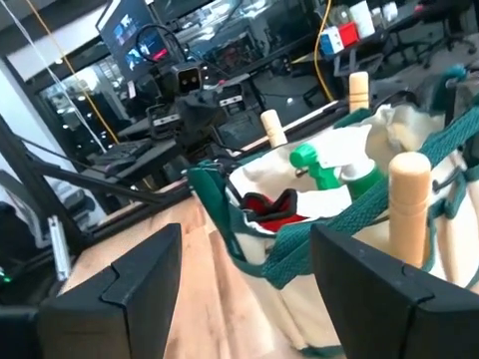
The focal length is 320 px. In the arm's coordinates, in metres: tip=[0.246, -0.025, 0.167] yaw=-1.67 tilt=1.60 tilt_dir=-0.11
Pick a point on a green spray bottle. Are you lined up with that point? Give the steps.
Green spray bottle: at (322, 167)
Spot straight below the gripper: below the image
Error right in the image ~ 0.049 m
Error up in the image ~ 0.122 m
Image right, in the arm's axes = (cos(yaw), sin(yaw)) = (cos(-1.67), sin(-1.67)) = (-0.099, -0.995)
Image up, in the arm's axes = (-sin(yaw), cos(yaw)) = (0.995, -0.099)
Move = error right * image right + error up * image up = 0.049 * (-0.099, -0.995) + 0.122 * (0.995, -0.099) = (0.117, -0.061) m
New position = tip + move = (0.246, -0.025) + (0.117, -0.061) = (0.363, -0.086) m
Distance to move = sqrt(0.117**2 + (-0.061)**2) = 0.132 m
Lined up (within 0.02 m)? 0.132 >= 0.02, so no
